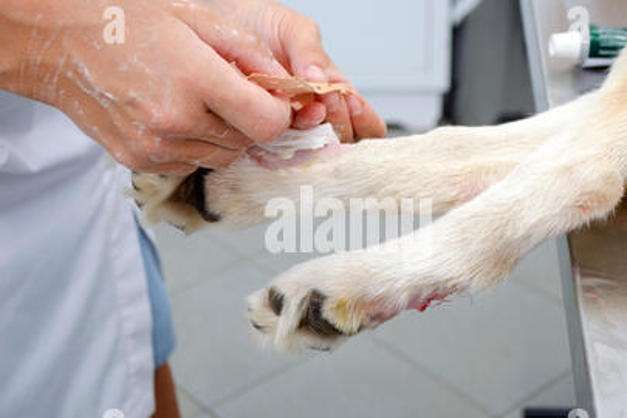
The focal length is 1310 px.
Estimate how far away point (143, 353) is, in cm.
136.2
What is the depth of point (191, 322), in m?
2.145
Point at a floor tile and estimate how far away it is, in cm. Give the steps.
Pixel: (352, 409)
Opposite edges: (215, 409), (485, 415)
Size in the image = sqrt((485 - 215)**2 + (415 - 409)**2) = 270 px
Real size ~ 40.0 cm
Distance = focal length * real size / size in the image = 1310 * 40.0 / 270 = 194.1 cm
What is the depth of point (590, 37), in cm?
123.4
